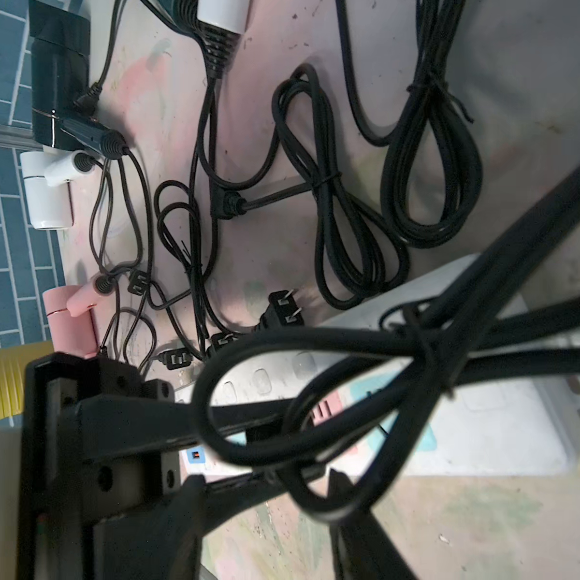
Q: What is the lateral distance, with direction, from the gripper tips to the black plug at (x=283, y=312)?
A: Right by 1.8 cm.
Q: How far in the gripper's pointing direction does the black plug at (x=283, y=312) lie beyond the fingertips?
A: Approximately 13.2 cm.
